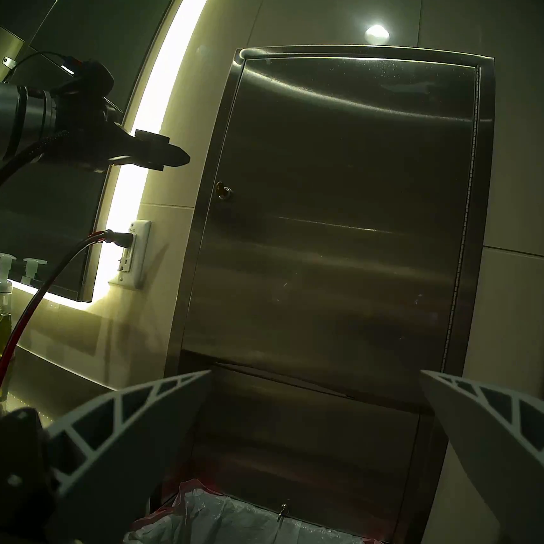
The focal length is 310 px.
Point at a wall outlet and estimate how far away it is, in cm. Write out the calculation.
Pixel: (133, 252)
Endpoints: (124, 287), (144, 220)
Apparent size = √((144 − 124)² + (287 − 220)²) = 70 px
Physical size ≈ 12.0 cm
Distance from the camera = focal length × physical size ÷ apparent size = 310 × 12.0 ÷ 70 = 53.1 cm
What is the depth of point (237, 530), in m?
0.496
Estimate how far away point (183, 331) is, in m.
0.478
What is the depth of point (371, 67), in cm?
44.5
